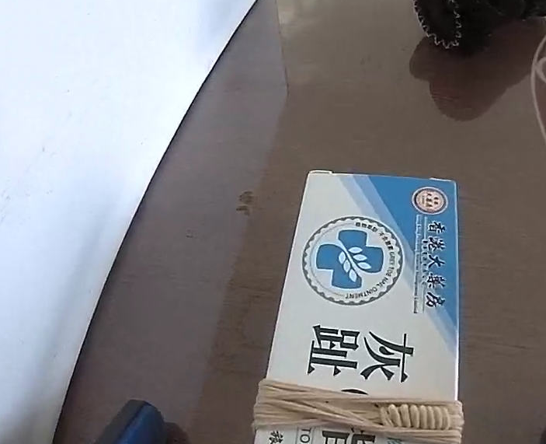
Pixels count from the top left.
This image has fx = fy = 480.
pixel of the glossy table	(528,272)
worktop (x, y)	(528,210)
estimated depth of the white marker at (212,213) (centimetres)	no white marker in this image
